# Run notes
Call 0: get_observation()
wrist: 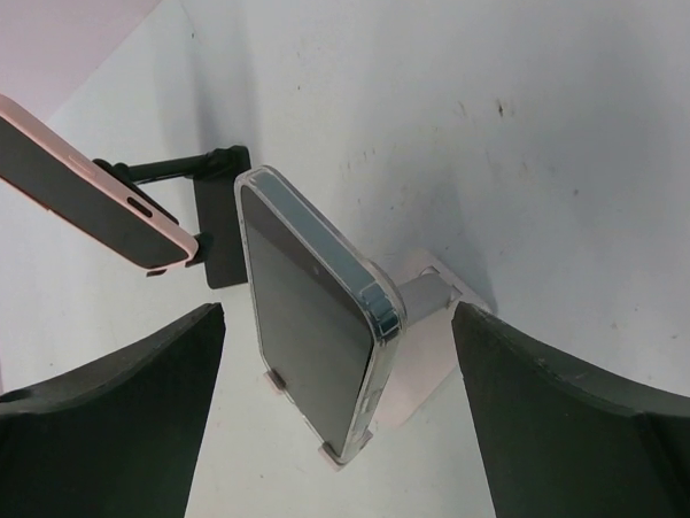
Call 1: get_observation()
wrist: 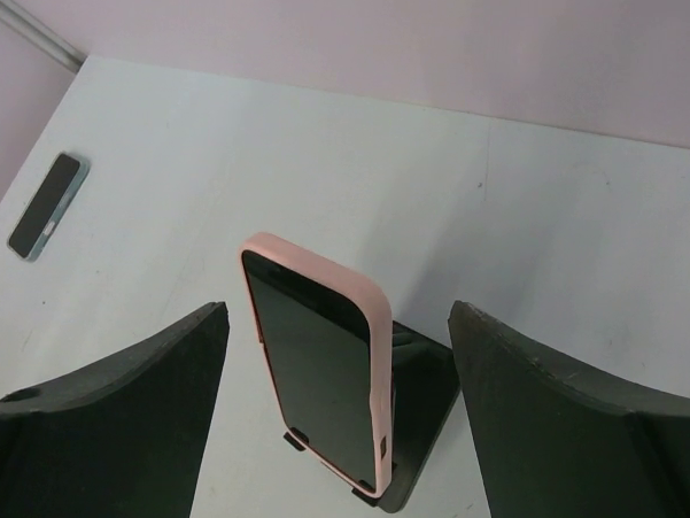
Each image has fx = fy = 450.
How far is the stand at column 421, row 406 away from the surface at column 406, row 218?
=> My estimate is 5.7 in.
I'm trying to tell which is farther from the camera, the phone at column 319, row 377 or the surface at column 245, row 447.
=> The surface at column 245, row 447, I'd say.
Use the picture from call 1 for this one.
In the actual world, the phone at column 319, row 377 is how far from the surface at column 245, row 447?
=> Straight line: 7.7 in.
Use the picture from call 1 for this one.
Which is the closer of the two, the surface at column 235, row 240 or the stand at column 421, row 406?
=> That would be the stand at column 421, row 406.
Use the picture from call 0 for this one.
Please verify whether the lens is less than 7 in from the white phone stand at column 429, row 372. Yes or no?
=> No
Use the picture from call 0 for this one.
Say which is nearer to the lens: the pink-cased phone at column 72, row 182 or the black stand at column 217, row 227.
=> It looks like the pink-cased phone is nearer.
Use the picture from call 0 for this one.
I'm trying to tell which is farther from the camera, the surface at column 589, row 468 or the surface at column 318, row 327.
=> The surface at column 318, row 327 is the more distant one.
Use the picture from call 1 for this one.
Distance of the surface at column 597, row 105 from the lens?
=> Close to 11.3 in.
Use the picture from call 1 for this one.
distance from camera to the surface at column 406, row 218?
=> I'd say 14.3 in.
